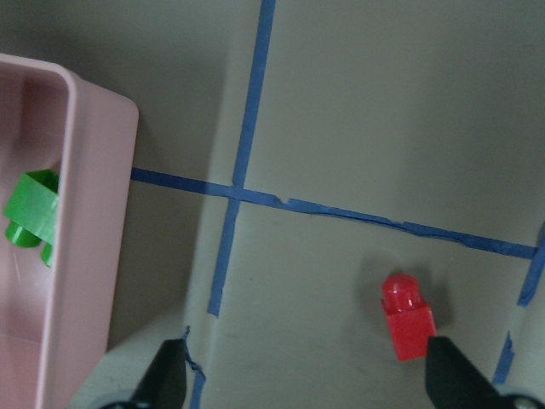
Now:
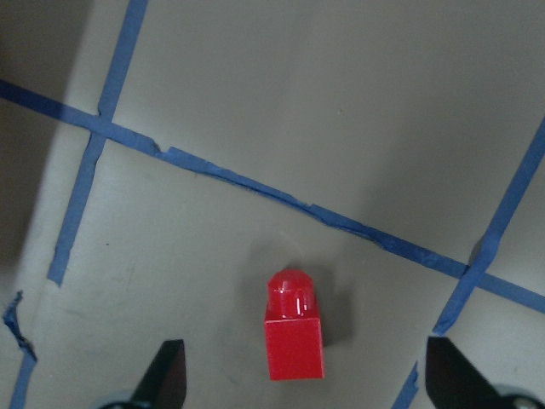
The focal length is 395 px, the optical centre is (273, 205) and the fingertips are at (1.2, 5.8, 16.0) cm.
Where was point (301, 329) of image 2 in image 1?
[417, 317]
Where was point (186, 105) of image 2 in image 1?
[297, 166]
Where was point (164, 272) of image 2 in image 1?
[296, 293]
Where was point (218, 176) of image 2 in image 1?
[328, 214]
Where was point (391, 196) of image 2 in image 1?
[464, 205]
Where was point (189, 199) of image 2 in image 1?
[308, 235]
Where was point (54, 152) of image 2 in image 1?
[203, 218]
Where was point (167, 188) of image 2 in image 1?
[290, 229]
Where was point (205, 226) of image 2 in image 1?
[323, 253]
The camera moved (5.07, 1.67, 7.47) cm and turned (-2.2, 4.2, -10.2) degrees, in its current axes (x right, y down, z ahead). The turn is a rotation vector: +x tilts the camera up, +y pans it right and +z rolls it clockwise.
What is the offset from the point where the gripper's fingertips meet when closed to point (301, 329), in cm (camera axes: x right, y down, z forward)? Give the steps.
Same point in image 1: (417, 317)
Lens distortion: small
Corrected for the turn = (417, 317) rotated by (2.2, -4.2, 10.2) degrees = (364, 319)
Disparity in x = 364 - 301 = 63 px
Pixels from centre = 364 - 273 = 91 px
Depth = (focal length * move right - pixels from centre * move ahead) / disparity = (395 * 5.07 - 91 * 7.47) / 63 = (2002.65 - 679.77) / 63 = 1322.88 / 63 = 21.0 cm
Right of the camera = (x - centre x) * depth / focal length = (301 - 273) * 21.0 / 395 = 1.5 cm
Down from the camera = (y - centre y) * depth / focal length = (329 - 205) * 21.0 / 395 = 6.6 cm
Offset = (right, down, depth) - fingertips = (1.5, 6.6, 21.0) - (1.2, 5.8, 16.0) = (0.3, 0.8, 5.0) cm
Would the fingertips close on that exact spot? no
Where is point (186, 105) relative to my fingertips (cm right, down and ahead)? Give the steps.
Same point in image 1: (297, 166)
Lens distortion: small
Corrected for the turn = (297, 166) rotated by (2.2, -4.2, 10.2) degrees = (276, 153)
Disparity in x = 276 - 186 = 90 px
Pixels from centre = 276 - 273 = 3 px
Depth = (focal length * move right - pixels from centre * move ahead) / disparity = (395 * 5.07 - 3 * 7.47) / 90 = (2002.65 - 22.41) / 90 = 1980.24 / 90 = 22.0 cm
Right of the camera = (x - centre x) * depth / focal length = (186 - 273) * 22.0 / 395 = -4.8 cm
Down from the camera = (y - centre y) * depth / focal length = (105 - 205) * 22.0 / 395 = -5.6 cm
Offset = (right, down, depth) - fingertips = (-4.8, -5.6, 22.0) - (1.2, 5.8, 16.0) = (-6.0, -11.4, 6.0) cm
Would the fingertips close on that exact spot? no
